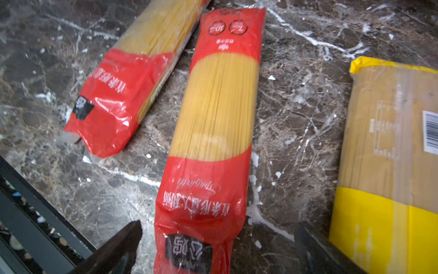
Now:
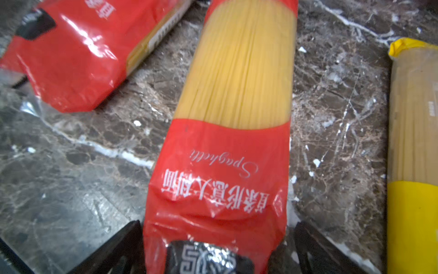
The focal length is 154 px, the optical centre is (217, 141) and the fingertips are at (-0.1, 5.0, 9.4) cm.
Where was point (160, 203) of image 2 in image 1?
[161, 212]
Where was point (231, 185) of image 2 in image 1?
[203, 200]
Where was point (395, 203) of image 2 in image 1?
[336, 204]
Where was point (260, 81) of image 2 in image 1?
[224, 123]
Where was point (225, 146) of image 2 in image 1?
[199, 174]
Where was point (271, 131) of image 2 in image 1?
[232, 160]
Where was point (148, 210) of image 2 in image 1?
[156, 216]
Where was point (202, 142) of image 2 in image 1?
[185, 172]
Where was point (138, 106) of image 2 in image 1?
[148, 143]
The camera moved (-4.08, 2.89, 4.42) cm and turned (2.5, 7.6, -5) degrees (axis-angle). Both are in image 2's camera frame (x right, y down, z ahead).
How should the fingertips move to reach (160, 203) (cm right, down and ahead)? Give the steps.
Match in image 1: (161, 212)
Lens distortion: small
With the camera's turn undone = (161, 212) rotated by (-2.5, -7.6, 5) degrees = (128, 219)
Parallax in x = 128 - 160 = -32 px
Pixels from centre = 128 - 217 = -89 px
Depth = (focal length * move right - pixels from centre * move ahead) / parallax = (154 * (-4.08) - (-89) * 4.42) / (-32) = (-628.32 - (-393.38)) / (-32) = -234.94 / (-32) = 7.3 cm
Right of the camera: about -2.7 cm
Down from the camera: about 2.8 cm
From the fingertips = (right, down, depth) - fingertips = (-2.7, 2.8, 7.3) - (-0.1, 5.0, 9.4) = (-2.6, -2.2, -2.1) cm
Between the fingers? no
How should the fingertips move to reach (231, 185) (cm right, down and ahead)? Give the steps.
Match in image 1: (203, 200)
Lens distortion: small
With the camera's turn undone = (203, 200) rotated by (-2.5, -7.6, 5) degrees = (176, 207)
Parallax in x = 176 - 231 = -55 px
Pixels from centre = 176 - 217 = -41 px
Depth = (focal length * move right - pixels from centre * move ahead) / parallax = (154 * (-4.08) - (-41) * 4.42) / (-55) = (-628.32 - (-181.22)) / (-55) = -447.1 / (-55) = 8.1 cm
Right of the camera = (x - centre x) * depth / focal length = (231 - 217) * 8.1 / 154 = 0.7 cm
Down from the camera = (y - centre y) * depth / focal length = (185 - 141) * 8.1 / 154 = 2.3 cm
From the fingertips = (right, down, depth) - fingertips = (0.7, 2.3, 8.1) - (-0.1, 5.0, 9.4) = (0.8, -2.7, -1.3) cm
Between the fingers? no
